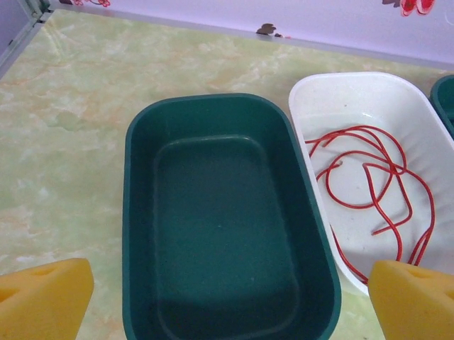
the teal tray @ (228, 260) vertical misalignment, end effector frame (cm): down: 14
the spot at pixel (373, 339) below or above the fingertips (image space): below
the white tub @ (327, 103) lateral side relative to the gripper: right
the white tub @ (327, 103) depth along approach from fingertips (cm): 29
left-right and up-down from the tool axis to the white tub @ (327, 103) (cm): right: 12, down: 3
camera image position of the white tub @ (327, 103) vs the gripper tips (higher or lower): higher
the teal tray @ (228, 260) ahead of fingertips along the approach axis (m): 0.13
